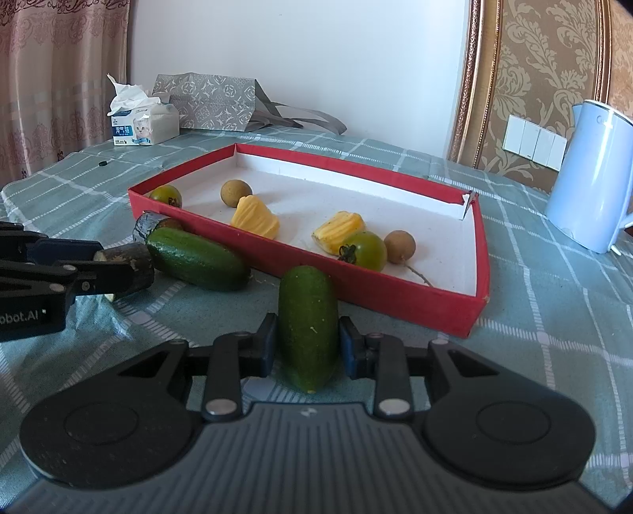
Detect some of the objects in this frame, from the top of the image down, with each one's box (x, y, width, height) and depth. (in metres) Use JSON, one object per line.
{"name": "gray patterned bag", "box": [153, 73, 194, 62], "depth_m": 0.555}
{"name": "tissue pack", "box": [111, 103, 69, 43], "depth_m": 0.485}
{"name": "white wall switch", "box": [502, 115, 24, 38], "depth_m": 0.516}
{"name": "white wall switch", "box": [519, 121, 21, 39], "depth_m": 0.503}
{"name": "white wall switch", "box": [532, 128, 23, 38], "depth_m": 0.513}
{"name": "red and white box", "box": [129, 144, 361, 194], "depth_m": 0.334}
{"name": "green tomato", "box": [150, 185, 32, 23], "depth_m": 0.243}
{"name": "yellow pineapple piece", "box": [230, 195, 50, 44], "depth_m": 0.231}
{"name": "yellow pineapple piece", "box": [312, 211, 54, 44], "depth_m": 0.224}
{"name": "dark brown root vegetable", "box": [132, 211, 52, 32], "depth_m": 0.204}
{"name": "green tomato", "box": [339, 231, 48, 41], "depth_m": 0.196}
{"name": "dark brown root vegetable", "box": [93, 242, 61, 60], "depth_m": 0.168}

